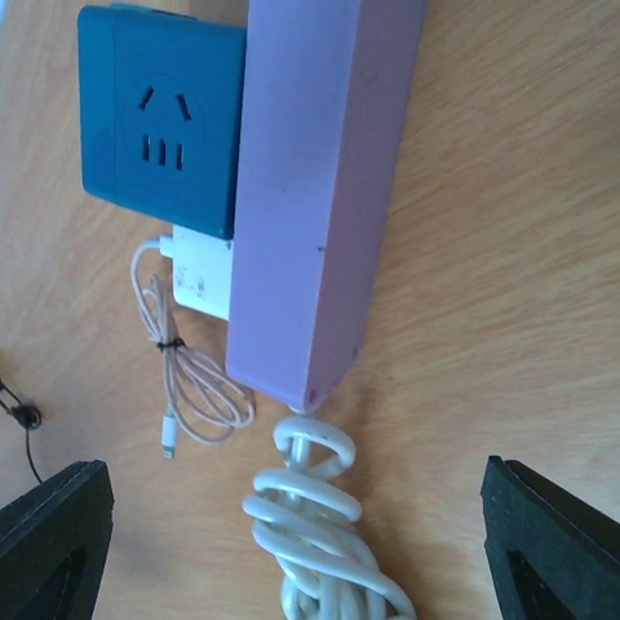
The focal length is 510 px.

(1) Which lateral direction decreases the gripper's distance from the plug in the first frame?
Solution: left
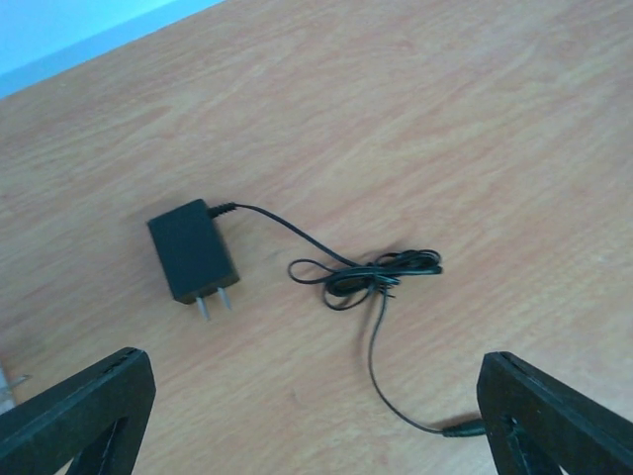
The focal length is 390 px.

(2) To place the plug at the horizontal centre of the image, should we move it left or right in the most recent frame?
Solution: right
